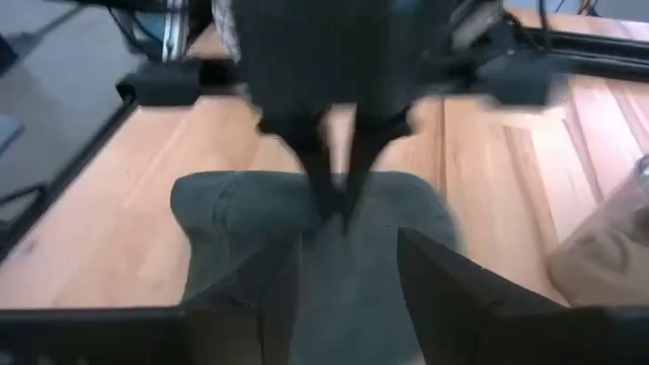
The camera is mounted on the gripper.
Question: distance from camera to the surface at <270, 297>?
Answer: About 6 centimetres from the camera.

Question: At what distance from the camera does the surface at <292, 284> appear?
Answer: 8 centimetres from the camera.

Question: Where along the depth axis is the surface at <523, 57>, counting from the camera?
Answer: Roughly 13 centimetres from the viewpoint.

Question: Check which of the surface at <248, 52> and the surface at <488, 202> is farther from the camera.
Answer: The surface at <488, 202> is further.

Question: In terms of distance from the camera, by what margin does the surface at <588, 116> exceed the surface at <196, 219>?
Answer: Estimated 15 centimetres.

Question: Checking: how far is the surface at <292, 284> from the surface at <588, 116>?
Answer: I get 45 centimetres.

